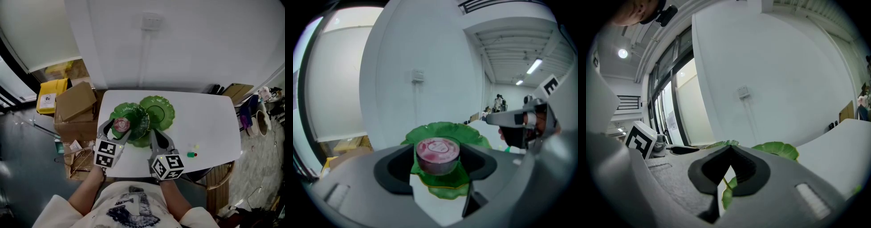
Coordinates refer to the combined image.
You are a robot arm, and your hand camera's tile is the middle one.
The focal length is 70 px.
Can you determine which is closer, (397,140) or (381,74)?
(381,74)

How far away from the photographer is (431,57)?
1.588 ft

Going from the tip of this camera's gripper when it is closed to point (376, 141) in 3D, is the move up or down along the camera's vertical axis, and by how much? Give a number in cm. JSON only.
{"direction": "down", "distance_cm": 14.1}

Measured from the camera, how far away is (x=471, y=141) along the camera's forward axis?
132 millimetres

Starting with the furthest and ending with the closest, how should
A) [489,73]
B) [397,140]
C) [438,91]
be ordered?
[489,73] → [438,91] → [397,140]

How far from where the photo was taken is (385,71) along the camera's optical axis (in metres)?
0.304

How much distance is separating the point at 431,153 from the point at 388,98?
1.361 ft

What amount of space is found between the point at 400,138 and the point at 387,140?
89mm

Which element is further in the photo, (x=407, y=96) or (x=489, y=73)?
(x=489, y=73)

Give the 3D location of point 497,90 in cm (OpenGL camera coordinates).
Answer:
(445.6, 150.7, -377.3)

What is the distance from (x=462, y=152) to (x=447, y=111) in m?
0.658

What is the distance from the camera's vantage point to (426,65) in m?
0.476

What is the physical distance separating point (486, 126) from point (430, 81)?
2.694 feet

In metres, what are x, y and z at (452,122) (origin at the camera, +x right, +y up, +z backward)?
(0.203, -0.139, -0.825)

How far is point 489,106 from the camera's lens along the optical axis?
158.67 inches

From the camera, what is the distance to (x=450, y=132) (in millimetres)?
175

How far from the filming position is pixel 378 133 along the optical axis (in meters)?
0.325

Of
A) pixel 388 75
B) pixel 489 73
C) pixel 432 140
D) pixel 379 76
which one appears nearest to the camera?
pixel 432 140

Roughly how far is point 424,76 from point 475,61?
141.4cm

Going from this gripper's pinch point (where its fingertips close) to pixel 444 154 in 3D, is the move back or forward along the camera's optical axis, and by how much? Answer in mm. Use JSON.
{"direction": "back", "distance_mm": 29}

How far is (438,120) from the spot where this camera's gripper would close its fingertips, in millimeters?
552

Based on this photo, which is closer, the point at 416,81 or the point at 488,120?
the point at 488,120

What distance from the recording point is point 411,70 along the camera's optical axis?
41.1cm

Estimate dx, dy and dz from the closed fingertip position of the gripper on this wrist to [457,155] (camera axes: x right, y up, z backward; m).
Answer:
(0.022, -0.009, 0.029)

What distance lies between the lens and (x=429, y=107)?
572 mm

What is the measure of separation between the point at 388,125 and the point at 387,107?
11.5 cm

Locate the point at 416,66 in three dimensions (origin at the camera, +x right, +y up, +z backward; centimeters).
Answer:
(-14.3, 32.4, -42.9)
